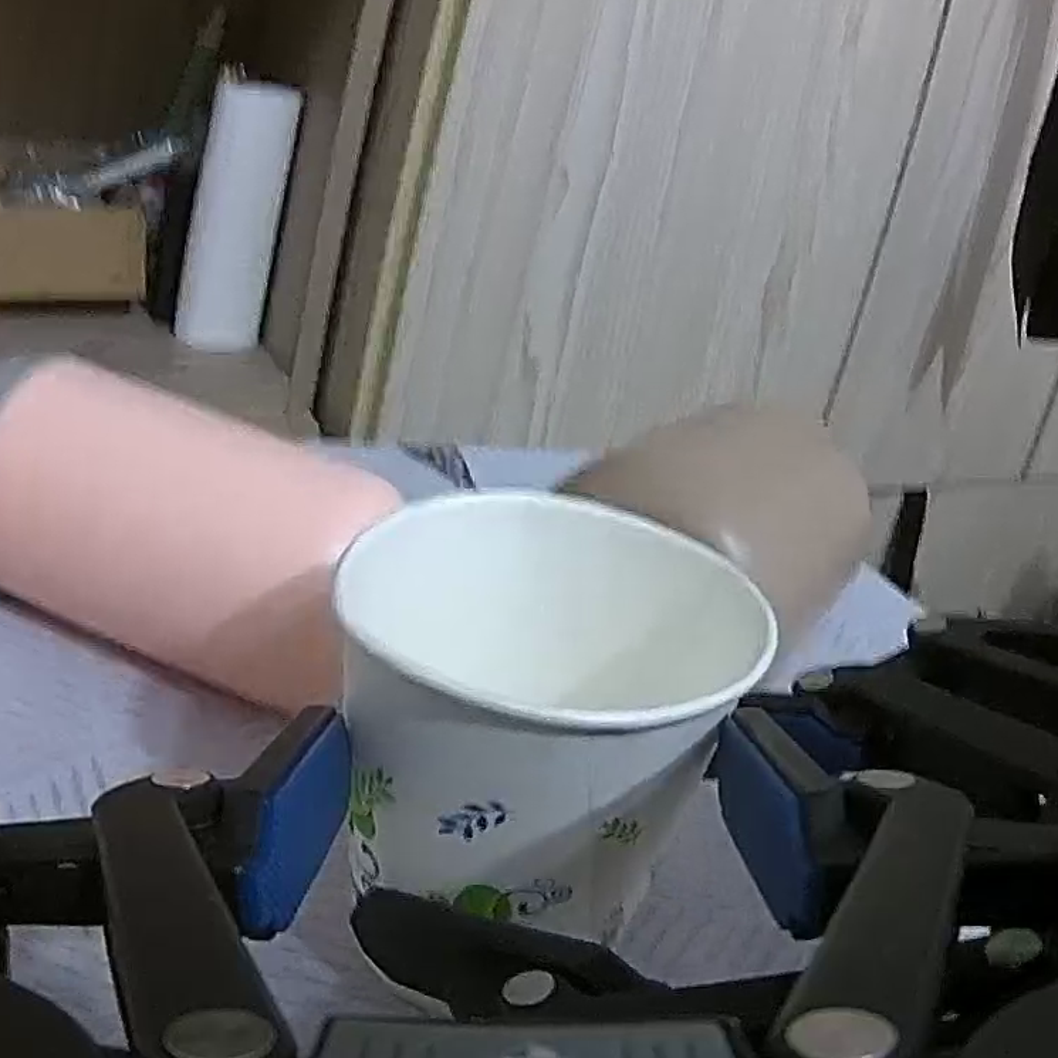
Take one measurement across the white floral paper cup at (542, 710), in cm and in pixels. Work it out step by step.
Physical span ≈ 5.1 cm
Edge pixels: (345, 669), (710, 746)
Apparent span = √((710 − 345)² + (746 − 669)²) = 373 px
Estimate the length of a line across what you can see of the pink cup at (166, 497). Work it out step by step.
Physical span ≈ 5.8 cm
Edge pixels: (110, 641), (202, 408)
Apparent span = √((202 − 110)² + (641 − 408)²) = 251 px
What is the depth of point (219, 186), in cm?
63.9
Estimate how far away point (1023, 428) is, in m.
0.98
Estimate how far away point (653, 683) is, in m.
0.18
